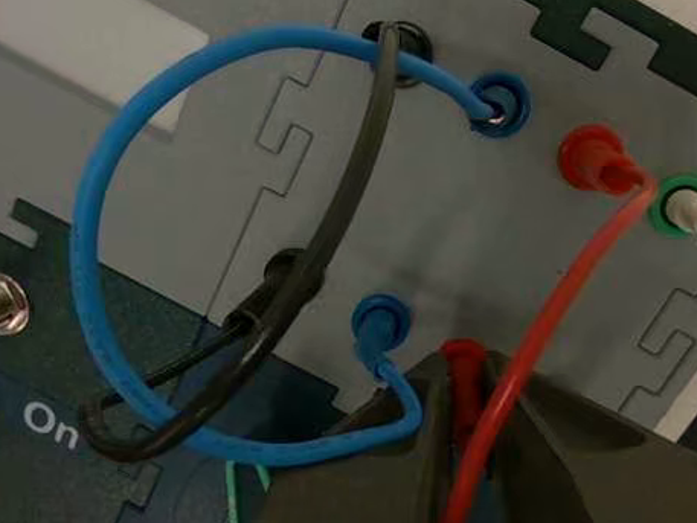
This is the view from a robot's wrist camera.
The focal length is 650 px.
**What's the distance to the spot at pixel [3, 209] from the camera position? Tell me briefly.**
It's about 6.6 inches away.

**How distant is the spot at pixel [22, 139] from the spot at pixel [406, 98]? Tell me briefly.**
It comes to 3.6 inches.

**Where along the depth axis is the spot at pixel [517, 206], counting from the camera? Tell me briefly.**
5.5 inches from the camera.

